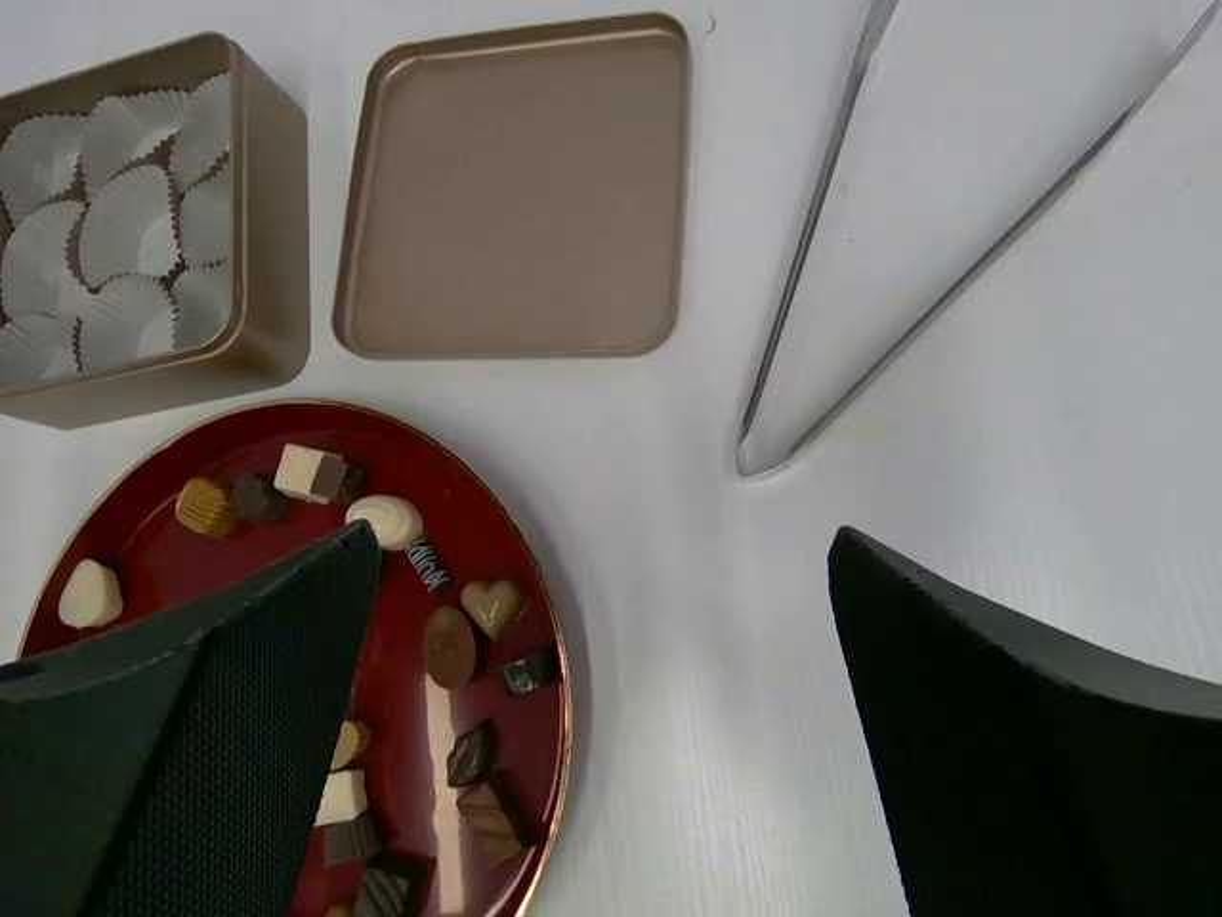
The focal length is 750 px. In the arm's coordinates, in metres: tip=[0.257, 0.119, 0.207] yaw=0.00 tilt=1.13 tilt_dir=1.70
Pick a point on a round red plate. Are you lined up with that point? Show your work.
Round red plate: pixel (167, 564)
Going straight down, the gripper lands at: (723, 596)
Error right in the image ≈ -0.293 m
Error up in the image ≈ 0.017 m
Image right, in the arm's axes = (cos(yaw), sin(yaw)) = (cos(0.00), sin(0.00)) = (1.000, 0.000)
Image up, in the arm's axes = (-sin(yaw), cos(yaw)) = (0.000, 1.000)
Move = error right × image right + error up × image up = -0.293 × (1.000, 0.000) + 0.017 × (0.000, 1.000) = (-0.293, 0.017) m
Target = tip + move = (0.257, 0.119) + (-0.293, 0.017) = (-0.036, 0.136) m
Length of the move = √((-0.293)² + 0.017²) = 0.293 m
Lined up (within 0.02 m)? 0.293 ≥ 0.02, so no
